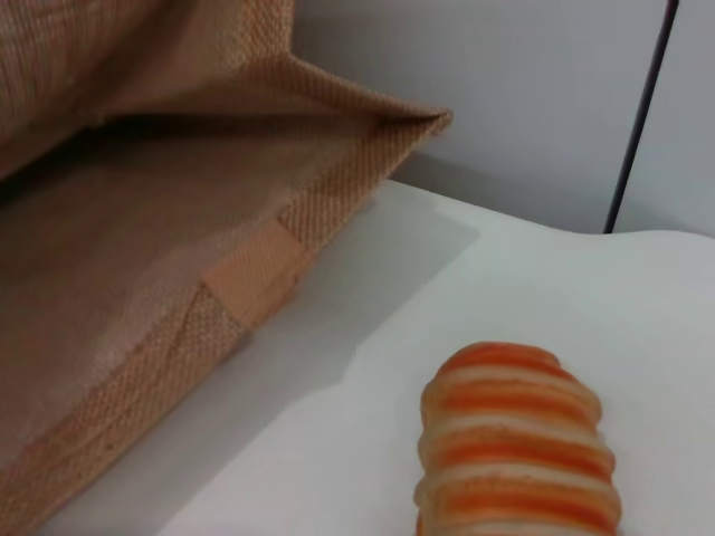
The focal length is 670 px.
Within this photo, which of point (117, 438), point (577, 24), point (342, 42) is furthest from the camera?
point (342, 42)

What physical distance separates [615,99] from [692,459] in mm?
152

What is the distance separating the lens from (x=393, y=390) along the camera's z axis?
0.271 metres

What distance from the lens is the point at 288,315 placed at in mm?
302

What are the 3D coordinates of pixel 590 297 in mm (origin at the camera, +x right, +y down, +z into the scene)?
(99, 12, 298)

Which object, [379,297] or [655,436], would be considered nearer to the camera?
[655,436]

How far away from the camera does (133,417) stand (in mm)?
241

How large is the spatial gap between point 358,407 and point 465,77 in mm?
166

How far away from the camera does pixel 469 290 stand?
306mm

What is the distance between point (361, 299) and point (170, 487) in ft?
0.366

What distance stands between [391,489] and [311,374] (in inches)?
2.35

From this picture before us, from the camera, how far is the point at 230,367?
11.16 inches

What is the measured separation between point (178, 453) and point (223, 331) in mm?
49

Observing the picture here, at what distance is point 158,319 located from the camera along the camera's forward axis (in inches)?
10.32

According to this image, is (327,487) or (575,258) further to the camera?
(575,258)

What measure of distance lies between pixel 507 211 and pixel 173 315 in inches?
7.56

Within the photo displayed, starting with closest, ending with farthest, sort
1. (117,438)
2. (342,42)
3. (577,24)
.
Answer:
(117,438)
(577,24)
(342,42)

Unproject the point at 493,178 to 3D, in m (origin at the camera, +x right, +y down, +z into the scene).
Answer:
(0.068, -0.049, 0.359)

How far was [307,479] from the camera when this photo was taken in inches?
9.74

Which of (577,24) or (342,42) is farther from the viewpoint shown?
(342,42)

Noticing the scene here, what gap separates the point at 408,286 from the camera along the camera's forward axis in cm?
31.0

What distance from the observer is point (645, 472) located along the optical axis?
0.788ft

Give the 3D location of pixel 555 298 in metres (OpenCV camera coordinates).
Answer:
(0.084, 0.013, 0.299)
